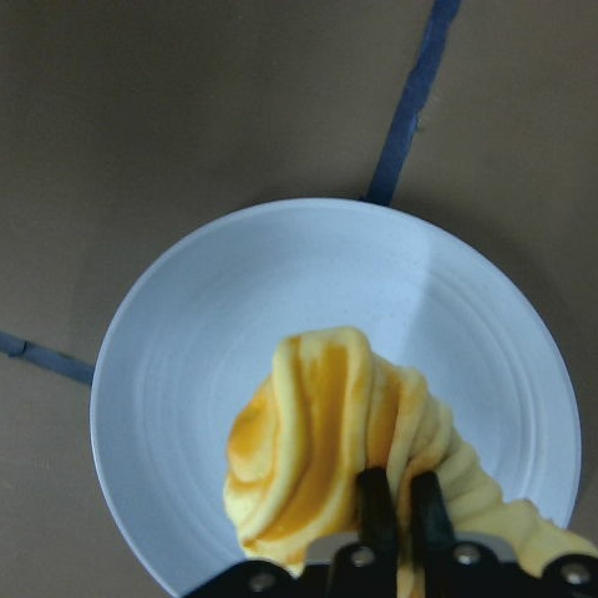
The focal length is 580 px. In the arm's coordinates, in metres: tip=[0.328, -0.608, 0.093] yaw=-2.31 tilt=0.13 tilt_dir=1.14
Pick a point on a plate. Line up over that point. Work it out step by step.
Plate: pixel (191, 361)
Going straight down, the gripper lands at: (411, 402)
Offset right in the image ≈ -0.096 m
Offset up in the image ≈ 0.019 m
Image right, in the arm's axes = (cos(yaw), sin(yaw)) = (cos(-2.31), sin(-2.31)) = (-0.674, -0.739)
Image up, in the arm's axes = (-sin(yaw), cos(yaw)) = (0.739, -0.674)
Move = offset right · image right + offset up · image up = -0.096 · (-0.674, -0.739) + 0.019 · (0.739, -0.674) = (0.079, 0.058) m
Goal = tip + move = (0.328, -0.608) + (0.079, 0.058) = (0.407, -0.550) m
Length of the move = √(0.079² + 0.058²) = 0.098 m
Lined up already (within 0.02 m)? 0.098 ≥ 0.02, so no
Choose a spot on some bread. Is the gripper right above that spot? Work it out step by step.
Bread: pixel (328, 450)
Going straight down, the gripper lands at: (411, 402)
Offset right in the image ≈ -0.016 m
Offset up in the image ≈ 0.022 m, ignoring height (the point only appears below the landing spot because of the viewpoint)
Image right, in the arm's axes = (cos(yaw), sin(yaw)) = (cos(-2.31), sin(-2.31)) = (-0.674, -0.739)
Image up, in the arm's axes = (-sin(yaw), cos(yaw)) = (0.739, -0.674)
Move = offset right · image right + offset up · image up = -0.016 · (-0.674, -0.739) + 0.022 · (0.739, -0.674) = (0.027, -0.003) m
Goal = tip + move = (0.328, -0.608) + (0.027, -0.003) = (0.355, -0.611) m
Length of the move = √(0.027² + (-0.003)²) = 0.027 m
Lined up (within 0.02 m)? 0.027 ≥ 0.02, so no
